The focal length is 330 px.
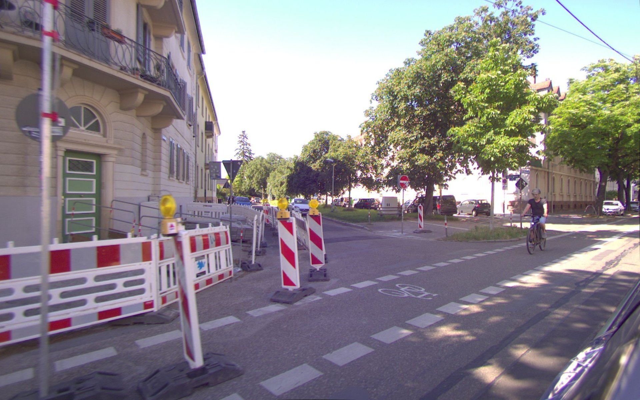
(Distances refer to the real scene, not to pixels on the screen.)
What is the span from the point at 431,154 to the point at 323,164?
1211cm

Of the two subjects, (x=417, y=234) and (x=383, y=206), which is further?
(x=383, y=206)

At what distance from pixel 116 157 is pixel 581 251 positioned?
1356cm

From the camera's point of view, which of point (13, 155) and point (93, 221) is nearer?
point (13, 155)

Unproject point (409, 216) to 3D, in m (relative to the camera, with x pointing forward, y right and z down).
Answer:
(22.10, 6.26, 1.30)

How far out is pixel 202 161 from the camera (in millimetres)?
31572

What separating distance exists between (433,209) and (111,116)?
1937cm

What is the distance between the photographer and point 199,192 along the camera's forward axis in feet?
94.0

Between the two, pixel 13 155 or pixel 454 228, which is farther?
pixel 454 228

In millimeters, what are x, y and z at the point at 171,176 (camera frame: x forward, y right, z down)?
(14604, -6375, -843)

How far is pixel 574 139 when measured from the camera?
25.5m

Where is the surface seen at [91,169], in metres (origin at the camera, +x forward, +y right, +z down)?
(9.09, -6.16, -0.69)

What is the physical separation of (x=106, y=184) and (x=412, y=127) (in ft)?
58.6

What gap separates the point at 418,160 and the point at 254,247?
1752cm

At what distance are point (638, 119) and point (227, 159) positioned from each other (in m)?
27.7

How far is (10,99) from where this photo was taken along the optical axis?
7246 mm

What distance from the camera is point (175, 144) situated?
15.7 meters

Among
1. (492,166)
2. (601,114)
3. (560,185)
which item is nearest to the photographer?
(492,166)

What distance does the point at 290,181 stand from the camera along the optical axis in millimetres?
48939

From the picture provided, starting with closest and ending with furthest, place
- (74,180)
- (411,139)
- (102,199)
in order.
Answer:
(74,180)
(102,199)
(411,139)

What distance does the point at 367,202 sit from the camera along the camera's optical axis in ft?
135

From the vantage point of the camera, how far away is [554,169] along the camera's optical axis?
32823 millimetres

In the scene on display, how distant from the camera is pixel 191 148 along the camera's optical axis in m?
21.7
